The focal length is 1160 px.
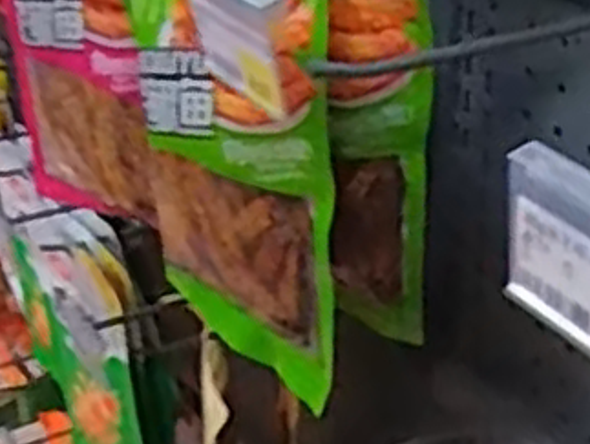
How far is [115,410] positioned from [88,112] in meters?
0.275

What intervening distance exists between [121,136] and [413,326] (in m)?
0.217

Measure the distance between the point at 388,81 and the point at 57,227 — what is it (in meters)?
0.378

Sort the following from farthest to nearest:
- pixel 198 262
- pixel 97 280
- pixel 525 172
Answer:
1. pixel 97 280
2. pixel 198 262
3. pixel 525 172

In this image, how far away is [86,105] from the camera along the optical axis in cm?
74.1

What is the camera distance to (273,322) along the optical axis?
0.652 meters

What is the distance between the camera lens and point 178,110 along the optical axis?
63.0 cm

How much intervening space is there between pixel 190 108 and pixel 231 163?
0.126 ft

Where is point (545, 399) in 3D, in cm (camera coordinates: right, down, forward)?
(14.3, 10.1, 65.7)

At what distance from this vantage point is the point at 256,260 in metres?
0.638

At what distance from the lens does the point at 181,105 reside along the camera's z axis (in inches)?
24.67

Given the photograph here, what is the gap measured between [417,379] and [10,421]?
962mm

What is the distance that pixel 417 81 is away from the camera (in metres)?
0.613

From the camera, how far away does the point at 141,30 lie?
2.125 feet

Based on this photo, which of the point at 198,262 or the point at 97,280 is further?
the point at 97,280

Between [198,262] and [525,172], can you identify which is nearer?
[525,172]

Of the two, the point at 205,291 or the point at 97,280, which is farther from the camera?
the point at 97,280

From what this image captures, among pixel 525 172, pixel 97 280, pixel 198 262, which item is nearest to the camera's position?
pixel 525 172

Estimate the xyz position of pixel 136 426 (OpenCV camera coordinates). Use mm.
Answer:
(-128, 165, 930)

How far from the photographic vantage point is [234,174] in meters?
0.613

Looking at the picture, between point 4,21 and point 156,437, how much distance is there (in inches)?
14.06

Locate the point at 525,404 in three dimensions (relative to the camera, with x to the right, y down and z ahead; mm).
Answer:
(135, 107, 676)

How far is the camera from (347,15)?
59.1 centimetres
